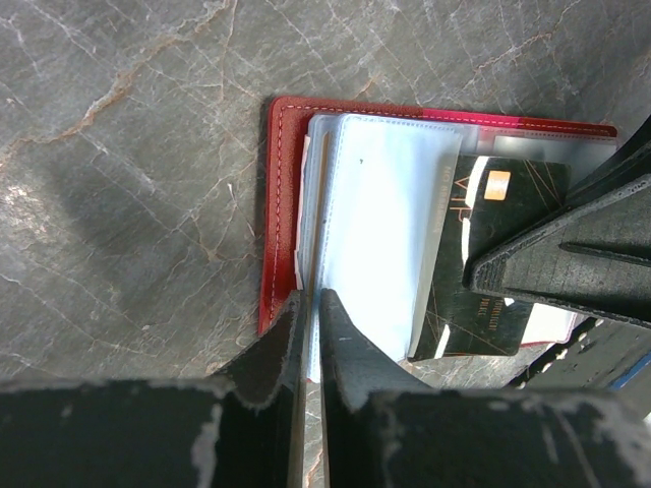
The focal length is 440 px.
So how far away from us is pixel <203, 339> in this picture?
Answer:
14.8 cm.
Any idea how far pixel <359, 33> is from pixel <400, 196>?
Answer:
5.5 cm.
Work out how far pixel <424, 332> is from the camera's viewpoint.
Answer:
17.8 cm.
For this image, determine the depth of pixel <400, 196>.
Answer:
15.4 cm.
